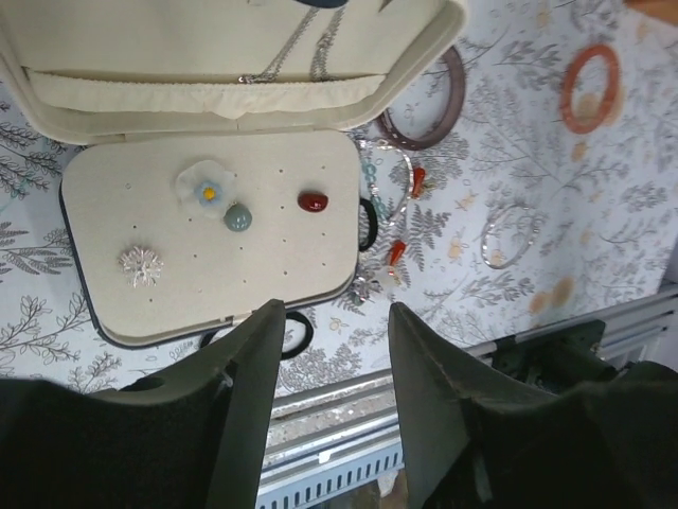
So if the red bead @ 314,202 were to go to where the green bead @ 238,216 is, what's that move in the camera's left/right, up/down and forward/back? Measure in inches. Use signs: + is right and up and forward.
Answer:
(-1.5, -0.4, -0.7)
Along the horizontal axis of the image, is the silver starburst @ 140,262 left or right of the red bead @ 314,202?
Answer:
left
